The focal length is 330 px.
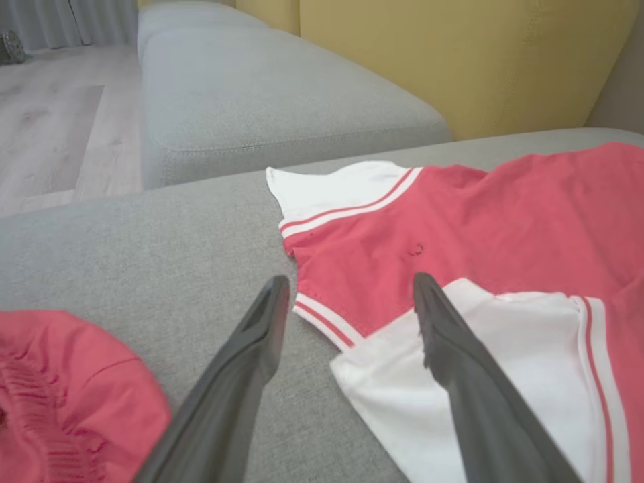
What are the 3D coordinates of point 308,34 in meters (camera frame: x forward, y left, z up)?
(1.310, 0.052, 0.808)

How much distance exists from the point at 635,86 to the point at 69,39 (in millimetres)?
3652

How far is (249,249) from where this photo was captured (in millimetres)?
244

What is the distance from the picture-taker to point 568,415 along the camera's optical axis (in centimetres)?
12.6

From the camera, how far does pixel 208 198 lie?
1.022ft

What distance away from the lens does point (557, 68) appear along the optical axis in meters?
0.568

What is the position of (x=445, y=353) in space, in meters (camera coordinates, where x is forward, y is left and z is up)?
(0.076, -0.030, -0.027)

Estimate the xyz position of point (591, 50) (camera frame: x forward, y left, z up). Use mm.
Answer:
(572, -504, 361)

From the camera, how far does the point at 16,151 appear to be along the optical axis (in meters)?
1.233

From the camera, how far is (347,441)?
14.3 centimetres

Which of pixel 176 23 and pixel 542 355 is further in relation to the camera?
pixel 176 23

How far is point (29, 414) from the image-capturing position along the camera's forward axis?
0.440 ft

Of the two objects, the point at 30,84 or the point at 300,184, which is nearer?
the point at 300,184

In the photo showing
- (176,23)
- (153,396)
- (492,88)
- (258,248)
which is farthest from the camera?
(176,23)

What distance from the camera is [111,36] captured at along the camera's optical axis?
9.386 feet

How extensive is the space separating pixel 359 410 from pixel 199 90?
64.4 centimetres

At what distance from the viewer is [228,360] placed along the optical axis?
0.247 ft

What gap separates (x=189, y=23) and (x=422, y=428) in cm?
163.1

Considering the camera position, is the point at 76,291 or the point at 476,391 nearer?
the point at 476,391

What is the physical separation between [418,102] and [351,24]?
50.7 cm

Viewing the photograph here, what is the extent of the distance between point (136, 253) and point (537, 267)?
0.286 meters

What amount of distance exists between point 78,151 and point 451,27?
1.277 meters

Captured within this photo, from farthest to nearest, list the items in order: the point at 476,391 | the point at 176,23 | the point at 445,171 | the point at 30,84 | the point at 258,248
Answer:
the point at 30,84 → the point at 176,23 → the point at 445,171 → the point at 258,248 → the point at 476,391
